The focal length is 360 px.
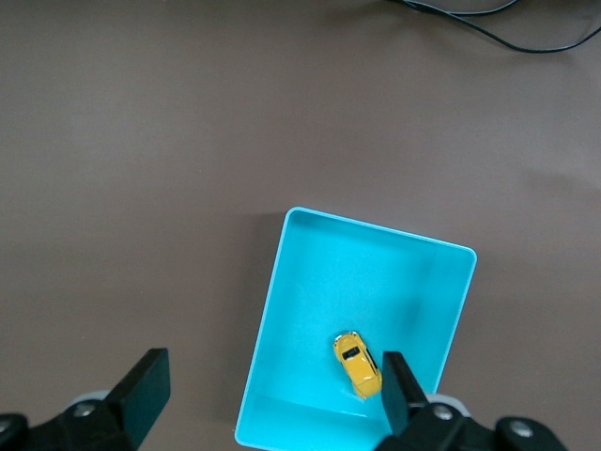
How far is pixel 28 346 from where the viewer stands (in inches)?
21.82

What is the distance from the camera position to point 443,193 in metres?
0.536

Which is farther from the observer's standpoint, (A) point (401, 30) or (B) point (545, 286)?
(B) point (545, 286)

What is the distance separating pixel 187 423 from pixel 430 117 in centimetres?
59.9

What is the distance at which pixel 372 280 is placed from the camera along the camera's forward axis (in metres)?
0.548

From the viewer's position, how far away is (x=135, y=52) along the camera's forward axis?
19.96 inches

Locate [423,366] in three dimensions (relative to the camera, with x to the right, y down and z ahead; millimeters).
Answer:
(173, 200, 516)

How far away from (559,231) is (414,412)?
22.11 inches

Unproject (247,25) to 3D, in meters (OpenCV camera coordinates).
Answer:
(-0.077, -0.282, 0.505)

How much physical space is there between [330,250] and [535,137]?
34.4cm

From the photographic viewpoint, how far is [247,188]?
20.91 inches

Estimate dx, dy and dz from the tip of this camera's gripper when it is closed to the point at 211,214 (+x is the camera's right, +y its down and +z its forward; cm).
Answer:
(-12.3, -7.8, 37.1)

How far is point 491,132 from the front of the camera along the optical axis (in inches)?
20.74

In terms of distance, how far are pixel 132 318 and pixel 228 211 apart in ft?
0.725

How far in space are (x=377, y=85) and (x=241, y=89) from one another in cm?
19.3

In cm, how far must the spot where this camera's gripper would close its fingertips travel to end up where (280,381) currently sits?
44.1

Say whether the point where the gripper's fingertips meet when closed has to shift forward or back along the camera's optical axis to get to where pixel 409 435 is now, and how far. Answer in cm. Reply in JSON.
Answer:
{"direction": "back", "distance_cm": 7.0}

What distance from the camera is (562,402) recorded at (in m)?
0.577

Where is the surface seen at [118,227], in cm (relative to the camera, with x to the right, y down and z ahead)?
(-27.2, 0.1, 53.5)

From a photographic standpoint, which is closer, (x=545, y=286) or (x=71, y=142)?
(x=71, y=142)

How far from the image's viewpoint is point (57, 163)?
523mm

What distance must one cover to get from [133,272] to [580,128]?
27.36 inches

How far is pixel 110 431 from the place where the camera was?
97 mm

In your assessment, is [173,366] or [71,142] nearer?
[71,142]

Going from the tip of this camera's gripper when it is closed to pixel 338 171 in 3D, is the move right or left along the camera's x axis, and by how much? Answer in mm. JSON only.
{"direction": "right", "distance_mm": 63}
